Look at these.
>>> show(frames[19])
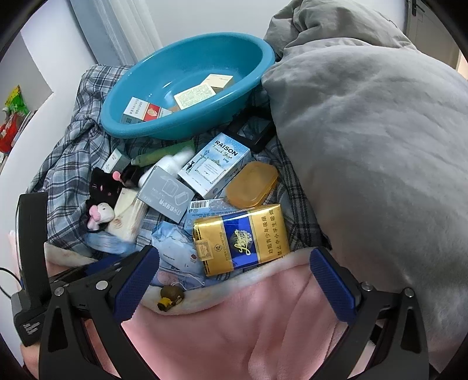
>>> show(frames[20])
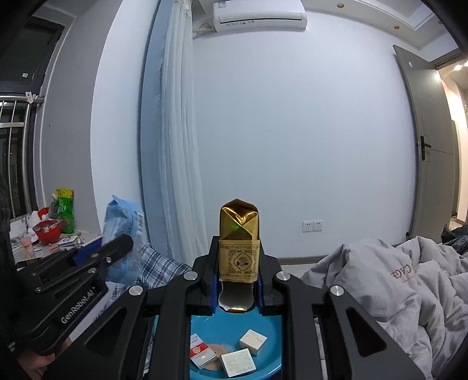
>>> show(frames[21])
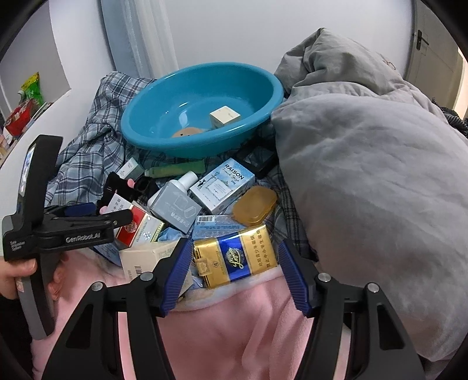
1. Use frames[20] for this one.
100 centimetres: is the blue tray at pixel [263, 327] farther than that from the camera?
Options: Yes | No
No
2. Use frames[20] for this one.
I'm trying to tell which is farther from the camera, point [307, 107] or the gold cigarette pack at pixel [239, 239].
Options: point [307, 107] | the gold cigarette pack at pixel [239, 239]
point [307, 107]
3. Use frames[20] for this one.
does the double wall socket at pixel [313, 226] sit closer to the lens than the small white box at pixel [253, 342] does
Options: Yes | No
No
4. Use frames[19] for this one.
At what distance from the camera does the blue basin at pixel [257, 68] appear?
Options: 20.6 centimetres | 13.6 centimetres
20.6 centimetres
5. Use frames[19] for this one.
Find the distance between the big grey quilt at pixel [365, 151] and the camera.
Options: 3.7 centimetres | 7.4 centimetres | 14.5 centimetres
7.4 centimetres
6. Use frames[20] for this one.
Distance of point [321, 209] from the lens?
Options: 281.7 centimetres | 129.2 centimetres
129.2 centimetres
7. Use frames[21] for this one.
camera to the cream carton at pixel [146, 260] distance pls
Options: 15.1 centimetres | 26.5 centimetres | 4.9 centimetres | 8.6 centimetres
15.1 centimetres
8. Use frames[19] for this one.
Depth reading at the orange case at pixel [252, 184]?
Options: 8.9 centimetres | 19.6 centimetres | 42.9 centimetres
19.6 centimetres
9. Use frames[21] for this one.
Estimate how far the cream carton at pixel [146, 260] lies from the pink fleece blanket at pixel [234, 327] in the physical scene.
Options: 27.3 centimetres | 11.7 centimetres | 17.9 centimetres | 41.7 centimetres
11.7 centimetres
